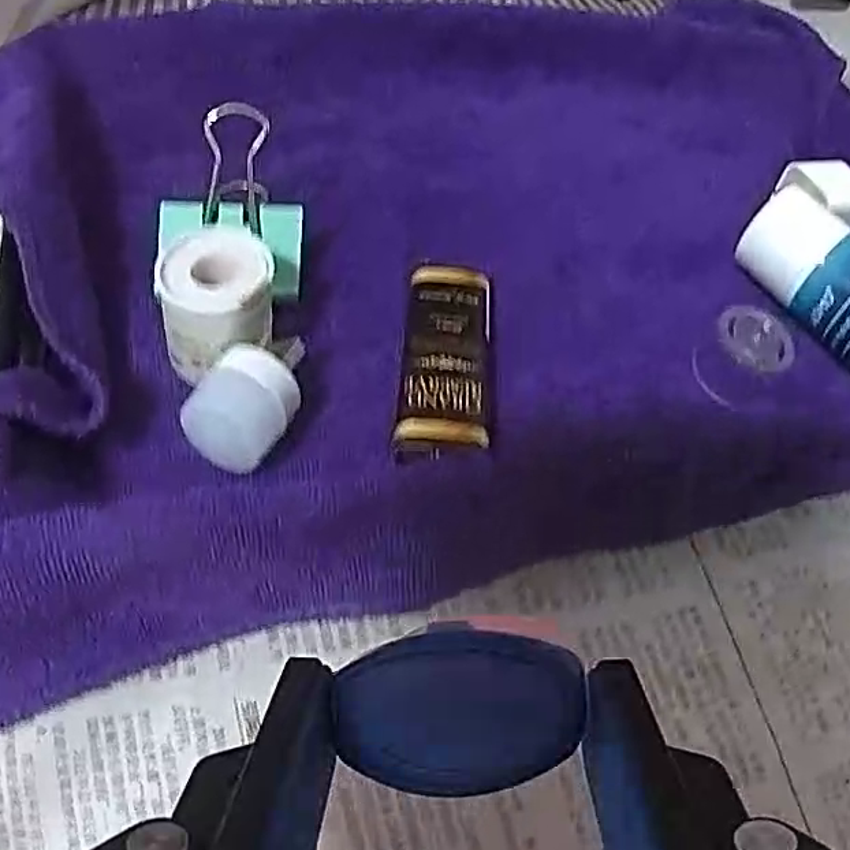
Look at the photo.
What's the minimum gripper opening that fits around the white tape roll at (208, 282) (cm)? A rough figure will do. Say it as you would aloud. Answer: three centimetres
